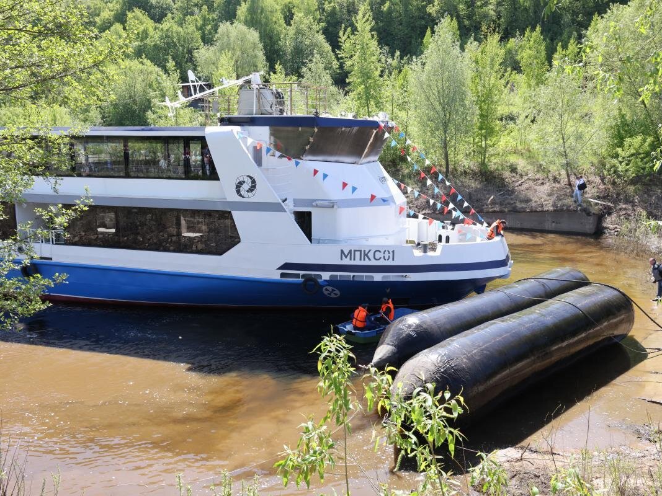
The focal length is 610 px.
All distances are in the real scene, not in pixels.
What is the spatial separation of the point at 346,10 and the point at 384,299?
70962 mm

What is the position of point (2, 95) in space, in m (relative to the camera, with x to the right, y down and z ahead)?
(-4.14, -1.92, 7.67)

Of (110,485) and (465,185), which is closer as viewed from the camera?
(110,485)

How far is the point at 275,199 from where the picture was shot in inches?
555

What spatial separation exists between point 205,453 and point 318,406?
2.19 metres

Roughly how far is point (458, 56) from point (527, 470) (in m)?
25.7

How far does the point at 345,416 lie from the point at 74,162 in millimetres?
13843

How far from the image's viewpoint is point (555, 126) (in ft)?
90.5

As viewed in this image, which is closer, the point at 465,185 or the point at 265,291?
the point at 265,291

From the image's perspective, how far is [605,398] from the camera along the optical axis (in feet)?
33.6

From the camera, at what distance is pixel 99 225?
1580 cm

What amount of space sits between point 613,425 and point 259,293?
8.30 metres

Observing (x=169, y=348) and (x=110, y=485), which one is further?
(x=169, y=348)

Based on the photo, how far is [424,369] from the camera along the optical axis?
889 centimetres

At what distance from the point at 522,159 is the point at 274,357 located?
2343 centimetres

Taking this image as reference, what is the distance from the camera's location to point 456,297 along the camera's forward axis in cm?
1479

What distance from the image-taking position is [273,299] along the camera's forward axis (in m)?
14.9

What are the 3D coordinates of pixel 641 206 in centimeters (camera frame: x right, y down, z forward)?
(1296, -172, 2580)

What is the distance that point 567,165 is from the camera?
27.8 metres

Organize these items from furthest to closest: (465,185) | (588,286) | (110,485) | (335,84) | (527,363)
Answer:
1. (335,84)
2. (465,185)
3. (588,286)
4. (527,363)
5. (110,485)

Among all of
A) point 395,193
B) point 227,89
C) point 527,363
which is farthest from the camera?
point 227,89

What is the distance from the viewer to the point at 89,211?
1583 cm

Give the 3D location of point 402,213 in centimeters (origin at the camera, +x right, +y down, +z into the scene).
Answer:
(188, -90, 1606)
